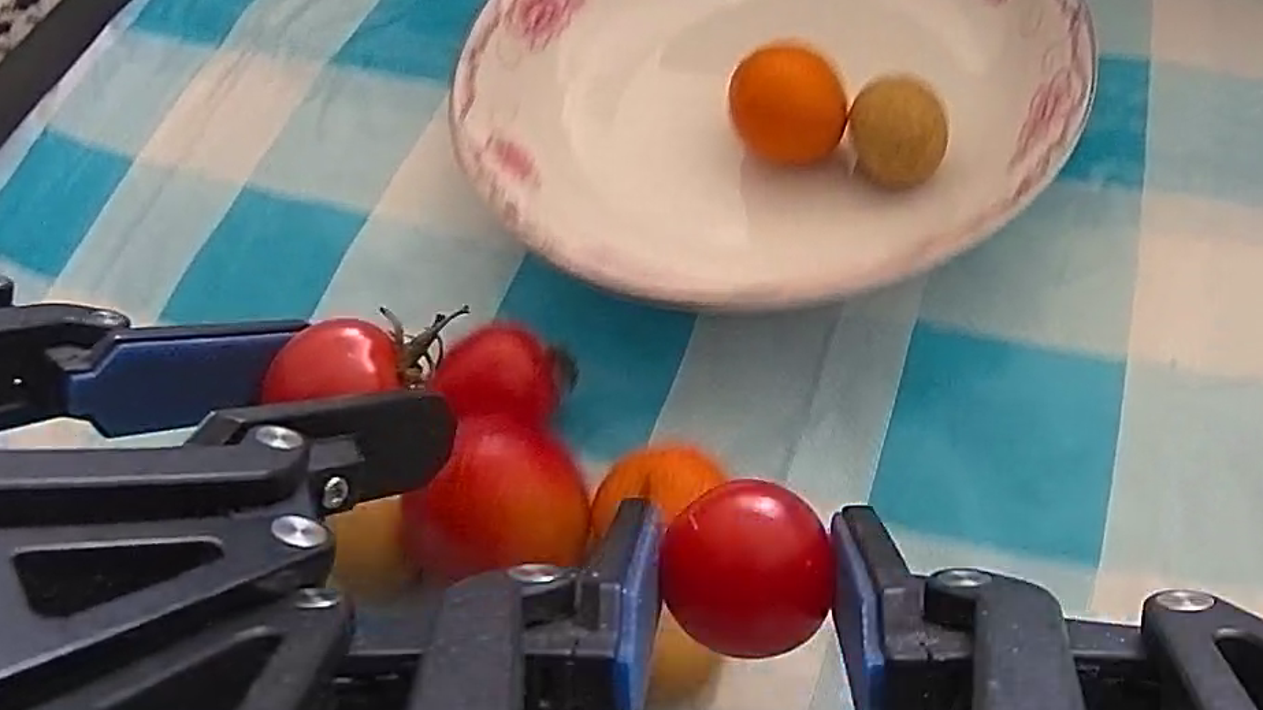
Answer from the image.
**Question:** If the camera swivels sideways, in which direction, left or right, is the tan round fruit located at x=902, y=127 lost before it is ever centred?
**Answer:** Left

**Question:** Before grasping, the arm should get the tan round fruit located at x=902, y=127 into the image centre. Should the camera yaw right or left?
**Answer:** Right

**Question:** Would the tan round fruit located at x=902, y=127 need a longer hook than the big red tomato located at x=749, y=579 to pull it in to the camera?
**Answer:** Yes

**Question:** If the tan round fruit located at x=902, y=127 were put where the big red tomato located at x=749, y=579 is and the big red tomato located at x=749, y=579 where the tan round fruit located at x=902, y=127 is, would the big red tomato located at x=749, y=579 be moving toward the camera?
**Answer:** No

